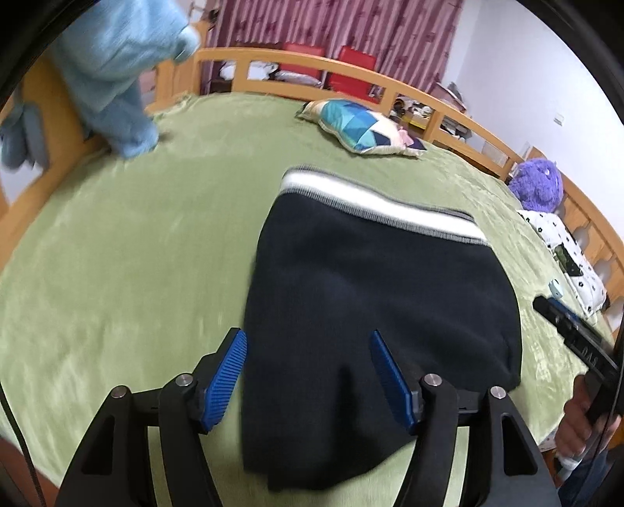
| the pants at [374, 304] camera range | 8.2 inches. |
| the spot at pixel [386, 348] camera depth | 3.9 inches. |
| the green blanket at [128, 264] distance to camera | 8.5 inches. |
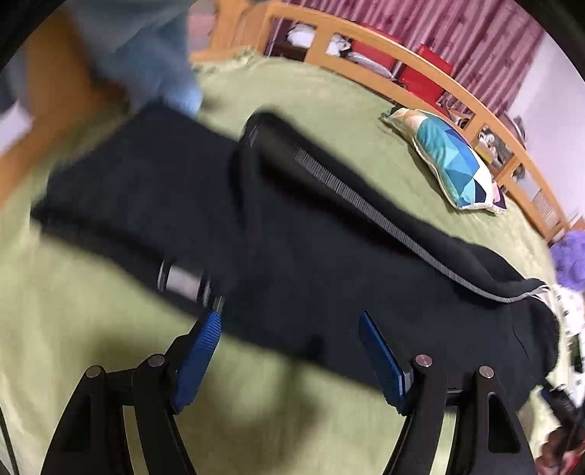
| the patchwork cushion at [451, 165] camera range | 15.5 inches. |
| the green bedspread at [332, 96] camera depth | 22.3 inches. |
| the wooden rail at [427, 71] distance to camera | 22.4 inches. |
